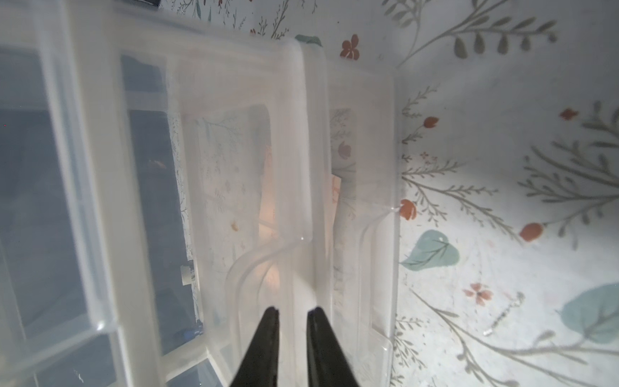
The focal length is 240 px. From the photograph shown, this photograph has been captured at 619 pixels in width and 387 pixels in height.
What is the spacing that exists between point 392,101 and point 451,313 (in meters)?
0.113

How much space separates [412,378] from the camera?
0.526 feet

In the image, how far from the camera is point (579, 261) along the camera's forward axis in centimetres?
9.8

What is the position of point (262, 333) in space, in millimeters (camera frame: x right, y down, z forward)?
(-16, 42, 79)

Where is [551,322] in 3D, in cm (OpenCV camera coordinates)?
(9.9, 5.0, 10.8)

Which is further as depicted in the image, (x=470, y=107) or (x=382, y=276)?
(x=382, y=276)

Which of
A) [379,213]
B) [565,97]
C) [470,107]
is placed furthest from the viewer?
[379,213]

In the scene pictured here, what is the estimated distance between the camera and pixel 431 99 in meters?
0.125

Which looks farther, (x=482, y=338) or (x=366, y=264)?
(x=366, y=264)

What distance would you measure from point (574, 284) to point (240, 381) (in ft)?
0.415

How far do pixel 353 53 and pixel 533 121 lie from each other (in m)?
0.098

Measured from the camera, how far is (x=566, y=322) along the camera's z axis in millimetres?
104

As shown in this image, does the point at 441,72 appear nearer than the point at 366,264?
Yes

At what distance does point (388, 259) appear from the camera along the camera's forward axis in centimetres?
15.2

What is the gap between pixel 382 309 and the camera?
162 mm

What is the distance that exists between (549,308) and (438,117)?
0.088m

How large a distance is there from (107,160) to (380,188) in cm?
13.4

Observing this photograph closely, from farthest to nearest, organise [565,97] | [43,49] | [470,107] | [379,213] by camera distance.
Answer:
[379,213]
[470,107]
[565,97]
[43,49]

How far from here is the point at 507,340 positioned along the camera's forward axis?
4.72 inches

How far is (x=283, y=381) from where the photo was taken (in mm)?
123

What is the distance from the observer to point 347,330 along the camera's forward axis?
188mm

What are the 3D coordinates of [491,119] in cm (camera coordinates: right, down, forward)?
(8.0, -3.1, 10.9)
